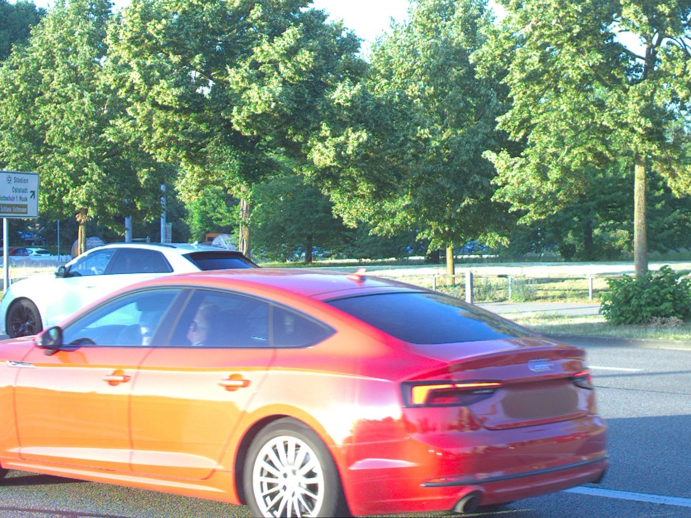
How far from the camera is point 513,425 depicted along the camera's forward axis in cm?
674

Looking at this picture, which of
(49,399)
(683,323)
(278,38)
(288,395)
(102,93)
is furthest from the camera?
(102,93)

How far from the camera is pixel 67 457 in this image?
28.1ft

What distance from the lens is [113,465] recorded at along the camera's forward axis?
8.33 meters

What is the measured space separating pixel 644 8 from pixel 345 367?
18841 mm

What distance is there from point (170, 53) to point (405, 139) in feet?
18.2

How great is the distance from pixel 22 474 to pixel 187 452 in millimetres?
1537

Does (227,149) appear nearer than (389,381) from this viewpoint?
No

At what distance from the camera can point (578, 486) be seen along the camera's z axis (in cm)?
680

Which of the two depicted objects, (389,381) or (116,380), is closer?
(389,381)

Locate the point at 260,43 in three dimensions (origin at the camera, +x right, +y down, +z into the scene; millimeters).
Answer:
(-1876, -4746, 32772)

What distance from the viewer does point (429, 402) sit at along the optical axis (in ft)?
22.6

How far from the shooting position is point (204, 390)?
784 cm

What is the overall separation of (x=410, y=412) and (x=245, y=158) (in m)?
26.8

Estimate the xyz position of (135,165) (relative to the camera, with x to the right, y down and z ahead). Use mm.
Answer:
(-6576, -2891, 46392)

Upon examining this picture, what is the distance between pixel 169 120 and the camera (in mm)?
33480

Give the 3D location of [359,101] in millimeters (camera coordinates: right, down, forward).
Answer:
(296, -3364, 31738)

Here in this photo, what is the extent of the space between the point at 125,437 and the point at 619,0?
19.0 meters

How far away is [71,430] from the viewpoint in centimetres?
857

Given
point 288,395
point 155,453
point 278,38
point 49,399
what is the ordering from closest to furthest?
point 288,395
point 155,453
point 49,399
point 278,38

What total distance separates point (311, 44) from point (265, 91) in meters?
1.72

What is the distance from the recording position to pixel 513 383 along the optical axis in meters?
6.80

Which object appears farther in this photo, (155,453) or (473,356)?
(155,453)
